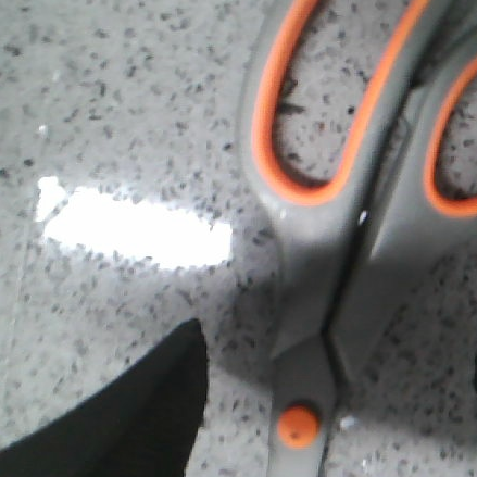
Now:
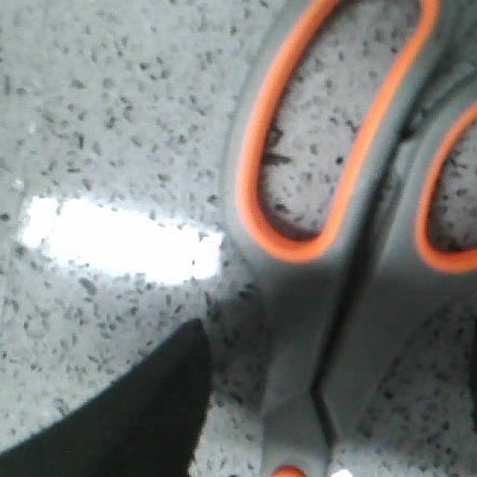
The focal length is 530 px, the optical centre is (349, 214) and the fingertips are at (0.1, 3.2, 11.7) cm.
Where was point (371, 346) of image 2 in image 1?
[380, 289]
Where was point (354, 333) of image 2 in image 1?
[363, 276]
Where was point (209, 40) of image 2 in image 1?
out of view
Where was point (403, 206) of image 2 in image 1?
[412, 152]
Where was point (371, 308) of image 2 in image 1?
[379, 252]
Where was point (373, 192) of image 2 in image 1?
[383, 139]
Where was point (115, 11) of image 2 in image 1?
out of view
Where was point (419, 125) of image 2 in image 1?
[429, 73]
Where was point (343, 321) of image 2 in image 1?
[353, 265]
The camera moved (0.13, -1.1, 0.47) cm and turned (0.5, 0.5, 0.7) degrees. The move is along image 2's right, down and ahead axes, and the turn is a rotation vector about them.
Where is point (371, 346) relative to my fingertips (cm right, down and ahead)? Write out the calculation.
Match in image 1: (380, 289)
Lens distortion: small
Corrected for the turn = (380, 289) rotated by (-0.5, -0.5, -0.7) degrees = (376, 293)
Shift in y = 293 - 346 = -53 px
Pixels from centre = 293 - 214 = 79 px
Depth = (focal length × move down - pixels from centre × move ahead) / shift = (530 × (-1.1) - 79 × 0.47) / (-53) = (-583 - 37.13) / (-53) = -620.13 / (-53) = 11.7 cm
Right of the camera = (x - centre x) × depth / focal length = (371 - 349) × 11.7 / 530 = 0.5 cm
Down from the camera = (y - centre y) × depth / focal length = (346 - 214) × 11.7 / 530 = 2.9 cm
Offset = (right, down, depth) - fingertips = (0.5, 2.9, 11.7) - (0.1, 3.2, 11.7) = (0.4, -0.3, 0.0) cm
Would the fingertips close on that exact spot? yes
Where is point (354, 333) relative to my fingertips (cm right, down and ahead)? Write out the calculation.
Match in image 1: (363, 276)
Lens distortion: small
Corrected for the turn = (363, 276) rotated by (-0.5, -0.5, -0.7) degrees = (359, 281)
Shift in y = 281 - 333 = -52 px
Pixels from centre = 281 - 214 = 67 px
Depth = (focal length × move down - pixels from centre × move ahead) / shift = (530 × (-1.1) - 67 × 0.47) / (-52) = (-583 - 31.49) / (-52) = -614.49 / (-52) = 11.8 cm
Right of the camera = (x - centre x) × depth / focal length = (354 - 349) × 11.8 / 530 = 0.1 cm
Down from the camera = (y - centre y) × depth / focal length = (333 - 214) × 11.8 / 530 = 2.6 cm
Offset = (right, down, depth) - fingertips = (0.1, 2.6, 11.8) - (0.1, 3.2, 11.7) = (0.0, -0.6, 0.1) cm
Would the fingertips close on that exact spot? yes
